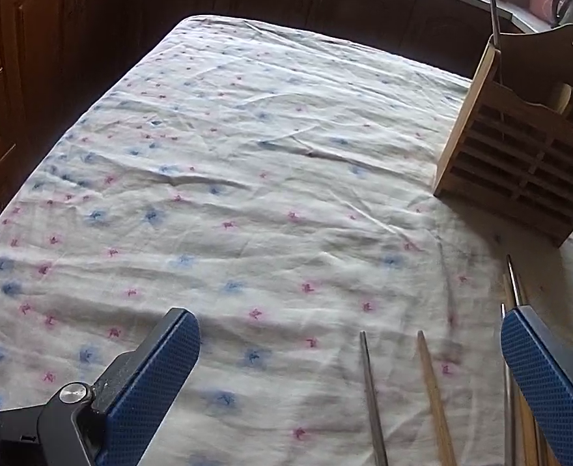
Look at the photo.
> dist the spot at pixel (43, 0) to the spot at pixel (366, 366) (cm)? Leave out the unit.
117.5
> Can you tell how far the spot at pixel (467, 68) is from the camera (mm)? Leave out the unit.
1293
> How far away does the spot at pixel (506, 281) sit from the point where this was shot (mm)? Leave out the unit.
274
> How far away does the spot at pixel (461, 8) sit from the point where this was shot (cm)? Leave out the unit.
114.7
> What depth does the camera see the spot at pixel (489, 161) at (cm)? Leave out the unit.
29.8
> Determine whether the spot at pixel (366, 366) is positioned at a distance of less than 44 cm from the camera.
yep
